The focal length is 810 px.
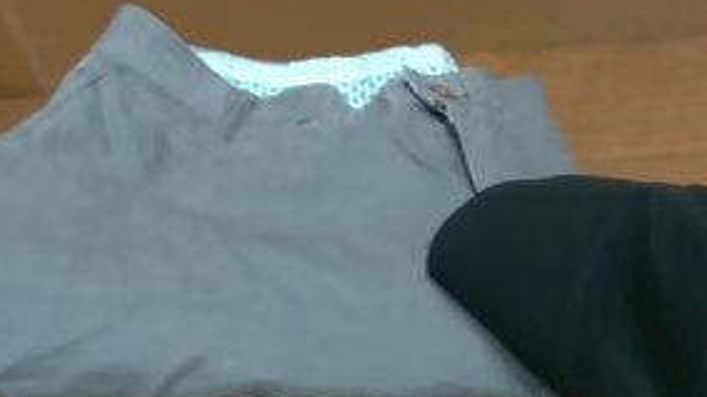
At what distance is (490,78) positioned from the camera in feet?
1.414

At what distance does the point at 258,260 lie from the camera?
1.042 feet

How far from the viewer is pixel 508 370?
27.1 cm

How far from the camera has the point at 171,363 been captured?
0.268 m

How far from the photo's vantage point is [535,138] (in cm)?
38.1

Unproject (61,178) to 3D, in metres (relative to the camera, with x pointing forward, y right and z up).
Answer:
(0.355, -0.124, 0.008)

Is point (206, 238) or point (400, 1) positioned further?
point (400, 1)

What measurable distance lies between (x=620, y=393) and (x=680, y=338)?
0.025 m

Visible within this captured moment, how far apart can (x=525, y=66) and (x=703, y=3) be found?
0.125 m

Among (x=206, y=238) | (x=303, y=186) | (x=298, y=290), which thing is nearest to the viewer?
(x=298, y=290)

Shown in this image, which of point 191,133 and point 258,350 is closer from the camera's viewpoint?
point 258,350

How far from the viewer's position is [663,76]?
524 mm

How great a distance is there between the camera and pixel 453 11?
59.7cm

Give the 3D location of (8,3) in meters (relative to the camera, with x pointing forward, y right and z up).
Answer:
(0.669, -0.269, 0.150)

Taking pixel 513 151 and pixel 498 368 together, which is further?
pixel 513 151

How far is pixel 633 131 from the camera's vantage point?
0.474m

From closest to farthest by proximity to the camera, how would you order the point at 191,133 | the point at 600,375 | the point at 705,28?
1. the point at 600,375
2. the point at 191,133
3. the point at 705,28

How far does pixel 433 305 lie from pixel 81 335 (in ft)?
0.401

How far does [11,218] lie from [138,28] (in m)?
0.144

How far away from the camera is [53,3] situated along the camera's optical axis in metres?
0.661

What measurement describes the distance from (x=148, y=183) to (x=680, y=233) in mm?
226

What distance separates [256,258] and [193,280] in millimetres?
27

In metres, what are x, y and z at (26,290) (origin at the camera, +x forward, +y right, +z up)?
(0.295, -0.118, -0.034)
